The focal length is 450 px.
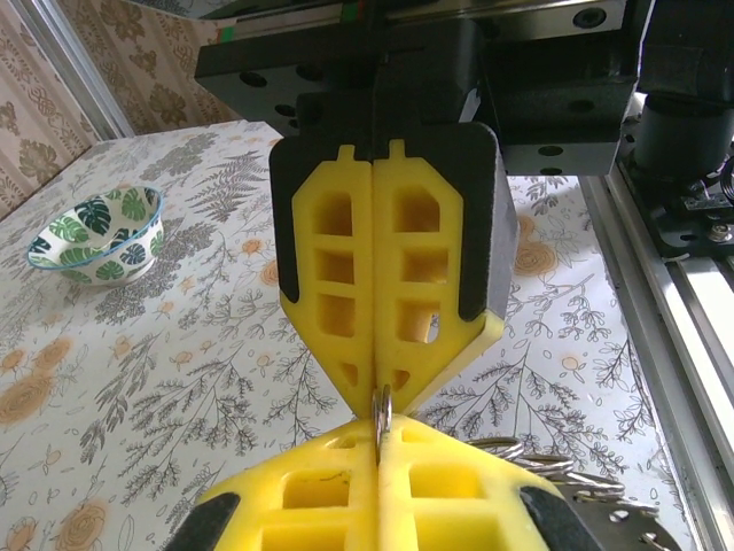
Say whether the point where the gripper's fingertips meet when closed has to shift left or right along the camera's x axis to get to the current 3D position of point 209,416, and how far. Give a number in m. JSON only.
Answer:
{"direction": "left", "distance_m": 0.108}

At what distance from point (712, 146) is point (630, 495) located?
0.253 m

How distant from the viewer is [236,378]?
1.018ft

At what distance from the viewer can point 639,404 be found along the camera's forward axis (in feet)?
0.785

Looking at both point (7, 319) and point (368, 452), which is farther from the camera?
point (7, 319)

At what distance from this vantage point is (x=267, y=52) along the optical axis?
0.338ft

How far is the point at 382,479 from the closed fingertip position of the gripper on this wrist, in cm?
2.7

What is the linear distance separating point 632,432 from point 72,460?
0.337m

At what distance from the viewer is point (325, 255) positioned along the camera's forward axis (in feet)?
0.346

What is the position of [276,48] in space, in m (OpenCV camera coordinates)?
(-0.022, -0.052, 0.102)

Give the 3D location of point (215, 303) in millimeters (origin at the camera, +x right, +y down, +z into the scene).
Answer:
(-131, 23, 374)

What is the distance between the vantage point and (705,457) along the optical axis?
216mm

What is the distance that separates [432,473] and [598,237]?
0.323 metres

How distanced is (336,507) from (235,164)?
1.833ft

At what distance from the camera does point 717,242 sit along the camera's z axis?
0.979 feet

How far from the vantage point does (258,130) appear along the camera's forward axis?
0.633 meters

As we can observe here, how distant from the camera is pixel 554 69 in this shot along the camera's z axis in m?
0.100

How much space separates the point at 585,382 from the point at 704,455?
0.202 feet

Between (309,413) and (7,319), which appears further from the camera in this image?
(7,319)

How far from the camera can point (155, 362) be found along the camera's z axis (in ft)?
1.110

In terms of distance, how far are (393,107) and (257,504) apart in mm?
75

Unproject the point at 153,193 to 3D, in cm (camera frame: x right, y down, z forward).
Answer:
(-21.1, -8.0, 43.1)

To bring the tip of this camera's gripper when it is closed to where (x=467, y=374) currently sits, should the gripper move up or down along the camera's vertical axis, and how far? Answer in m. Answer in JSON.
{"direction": "down", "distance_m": 0.026}

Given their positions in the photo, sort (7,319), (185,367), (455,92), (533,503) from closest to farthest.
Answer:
(533,503)
(455,92)
(185,367)
(7,319)

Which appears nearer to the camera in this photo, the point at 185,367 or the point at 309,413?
the point at 309,413

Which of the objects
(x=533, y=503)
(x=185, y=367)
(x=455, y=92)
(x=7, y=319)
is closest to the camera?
(x=533, y=503)

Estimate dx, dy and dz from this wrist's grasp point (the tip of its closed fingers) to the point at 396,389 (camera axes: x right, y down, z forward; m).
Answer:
(0.004, -0.008, 0.009)
